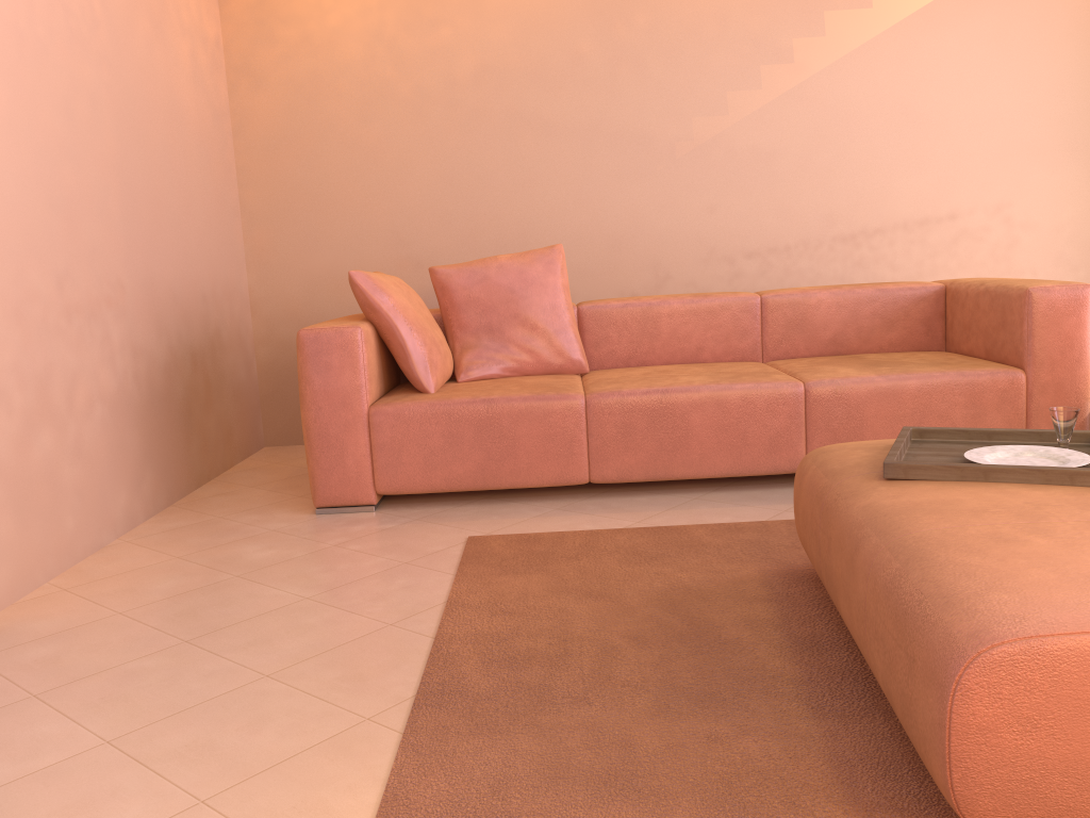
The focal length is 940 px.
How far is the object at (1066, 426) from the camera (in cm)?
209.3
